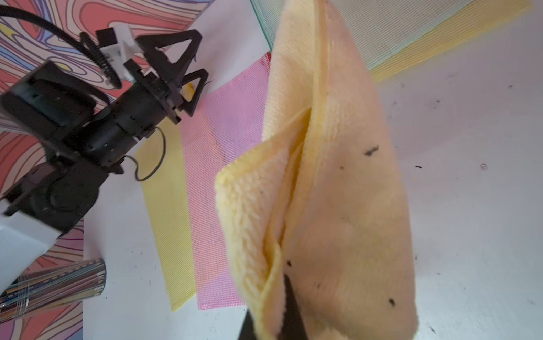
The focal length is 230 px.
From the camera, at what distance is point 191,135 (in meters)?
0.48

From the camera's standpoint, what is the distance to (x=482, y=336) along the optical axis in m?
0.21

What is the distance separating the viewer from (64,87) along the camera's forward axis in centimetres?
27.3

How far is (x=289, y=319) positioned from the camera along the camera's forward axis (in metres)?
0.07

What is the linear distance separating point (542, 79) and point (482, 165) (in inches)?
3.47

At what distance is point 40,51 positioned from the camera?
0.52 meters

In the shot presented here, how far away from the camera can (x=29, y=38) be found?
1.617 ft

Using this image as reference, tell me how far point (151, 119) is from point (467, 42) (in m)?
0.40

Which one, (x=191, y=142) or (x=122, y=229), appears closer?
(x=191, y=142)

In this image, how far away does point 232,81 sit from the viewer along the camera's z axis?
0.43 meters

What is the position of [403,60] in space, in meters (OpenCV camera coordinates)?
(0.161, -0.124, 0.266)

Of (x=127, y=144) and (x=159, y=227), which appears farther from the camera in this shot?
(x=159, y=227)

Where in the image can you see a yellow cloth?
[330, 179]

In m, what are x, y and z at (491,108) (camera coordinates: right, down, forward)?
(0.222, -0.057, 0.218)

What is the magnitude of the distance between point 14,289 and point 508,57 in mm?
828

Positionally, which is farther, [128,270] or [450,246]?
[128,270]

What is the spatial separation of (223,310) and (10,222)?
277 mm

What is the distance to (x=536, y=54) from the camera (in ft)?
0.67
